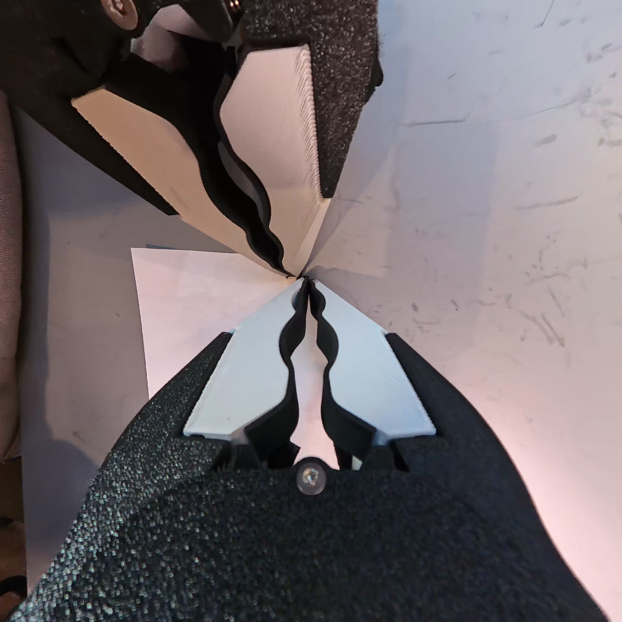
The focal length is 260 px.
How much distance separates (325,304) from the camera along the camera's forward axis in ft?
0.373

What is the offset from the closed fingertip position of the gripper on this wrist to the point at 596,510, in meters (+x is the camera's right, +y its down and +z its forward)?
(0.172, 0.135, 0.005)

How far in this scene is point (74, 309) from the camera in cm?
17.8

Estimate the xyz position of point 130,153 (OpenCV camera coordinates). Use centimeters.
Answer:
(-5.4, -4.7, 7.9)

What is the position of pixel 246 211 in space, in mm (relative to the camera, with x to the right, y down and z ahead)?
(-26, -41, 107)

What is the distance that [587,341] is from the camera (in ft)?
0.460

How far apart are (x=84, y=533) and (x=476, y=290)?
17.1 cm

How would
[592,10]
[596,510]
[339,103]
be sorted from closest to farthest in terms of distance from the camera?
[339,103], [592,10], [596,510]

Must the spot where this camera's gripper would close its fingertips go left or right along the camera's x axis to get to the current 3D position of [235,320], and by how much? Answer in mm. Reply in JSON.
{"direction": "left", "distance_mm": 48}

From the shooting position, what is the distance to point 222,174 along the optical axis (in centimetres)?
9.7

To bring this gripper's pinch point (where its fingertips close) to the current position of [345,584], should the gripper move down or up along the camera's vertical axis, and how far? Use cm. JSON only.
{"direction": "down", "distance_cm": 5.6}

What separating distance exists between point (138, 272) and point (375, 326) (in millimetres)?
153

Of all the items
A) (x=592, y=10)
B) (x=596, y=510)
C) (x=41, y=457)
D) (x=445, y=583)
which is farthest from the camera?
(x=41, y=457)

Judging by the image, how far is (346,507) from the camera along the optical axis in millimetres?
48

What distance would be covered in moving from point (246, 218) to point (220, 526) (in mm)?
97

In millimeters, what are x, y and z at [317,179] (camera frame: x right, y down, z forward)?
(2, -42, 83)

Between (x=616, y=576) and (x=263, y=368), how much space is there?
267mm

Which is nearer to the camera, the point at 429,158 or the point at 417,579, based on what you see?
the point at 417,579

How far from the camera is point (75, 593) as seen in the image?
1.52 inches

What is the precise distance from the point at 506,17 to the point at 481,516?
0.634ft

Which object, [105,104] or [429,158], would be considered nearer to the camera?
[105,104]

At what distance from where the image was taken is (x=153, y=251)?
0.163 m

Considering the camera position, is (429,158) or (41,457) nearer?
(429,158)

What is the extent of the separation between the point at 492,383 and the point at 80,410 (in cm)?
28.2

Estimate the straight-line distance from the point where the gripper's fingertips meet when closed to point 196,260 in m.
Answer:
0.072

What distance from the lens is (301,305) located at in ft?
0.393

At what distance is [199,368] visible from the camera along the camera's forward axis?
8.2 centimetres
